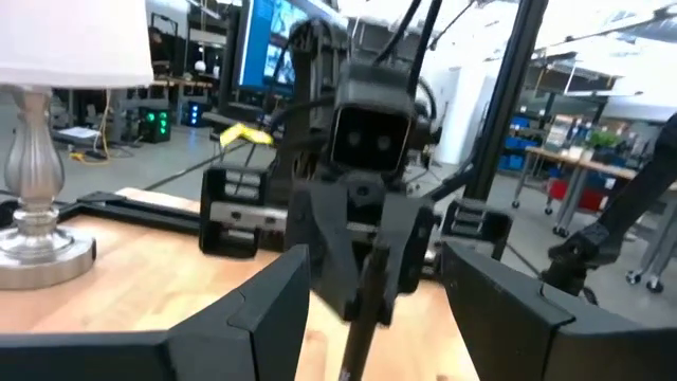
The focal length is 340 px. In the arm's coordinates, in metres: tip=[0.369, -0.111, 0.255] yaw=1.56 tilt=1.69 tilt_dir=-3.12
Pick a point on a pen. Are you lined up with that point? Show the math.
Pen: at (358, 318)
Spot straight below the gripper: below the image
Error right in the image ≈ 0.004 m
Error up in the image ≈ 0.012 m
Image right, in the arm's axes = (cos(yaw), sin(yaw)) = (cos(1.56), sin(1.56)) = (0.011, 1.000)
Image up, in the arm's axes = (-sin(yaw), cos(yaw)) = (-1.000, 0.011)
Move = error right × image right + error up × image up = 0.004 × (0.011, 1.000) + 0.012 × (-1.000, 0.011) = (-0.012, 0.004) m
New position = tip + move = (0.369, -0.111) + (-0.012, 0.004) = (0.357, -0.107) m
Distance to move = √((-0.012)² + 0.004²) = 0.013 m
Lined up (within 0.02 m)? 0.013 < 0.02, so yes
